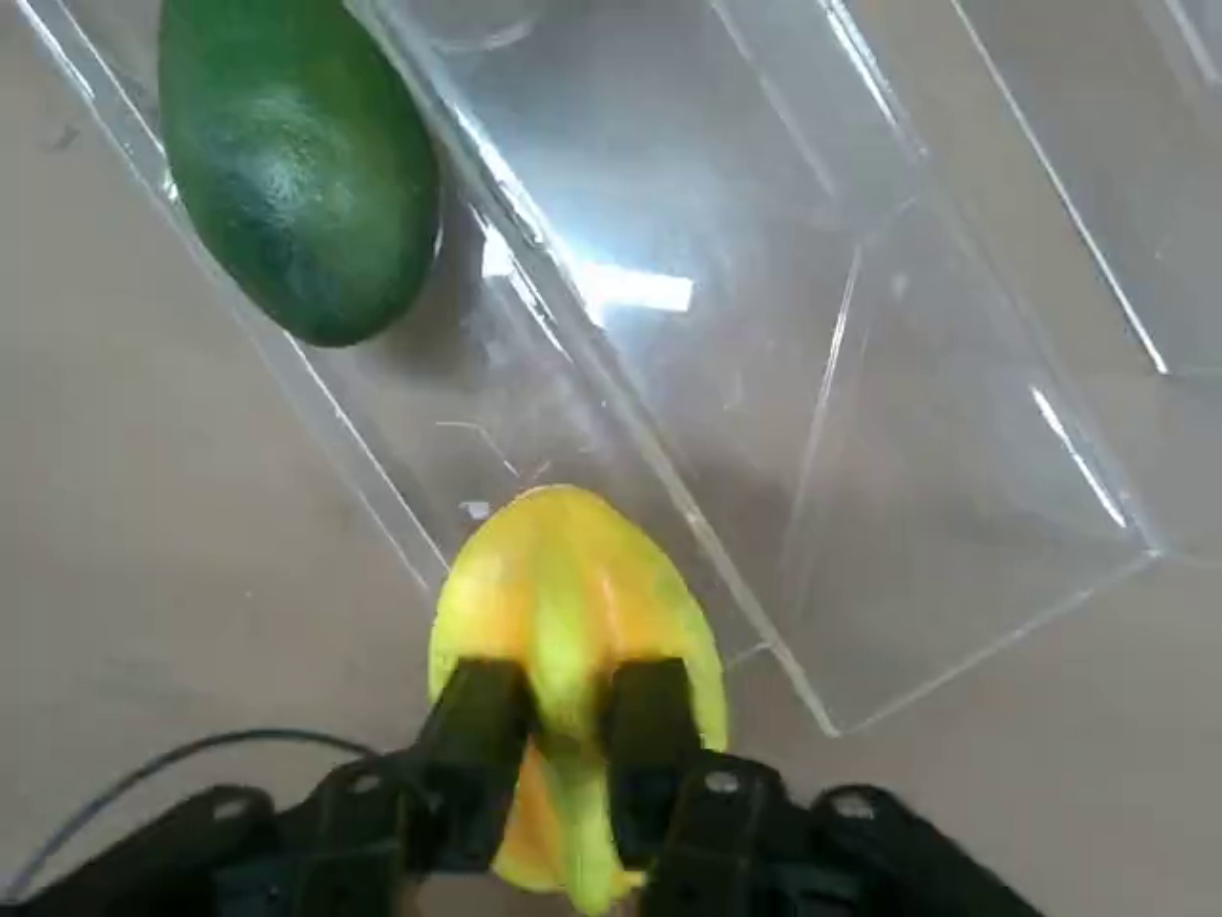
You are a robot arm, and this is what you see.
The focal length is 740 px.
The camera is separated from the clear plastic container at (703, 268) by 235 mm.
